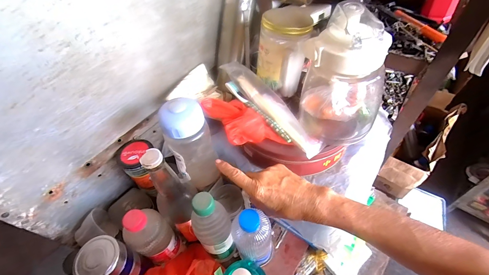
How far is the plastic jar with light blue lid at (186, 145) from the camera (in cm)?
39.6
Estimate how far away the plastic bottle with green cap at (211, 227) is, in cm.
40.0
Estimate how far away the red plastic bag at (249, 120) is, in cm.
40.3
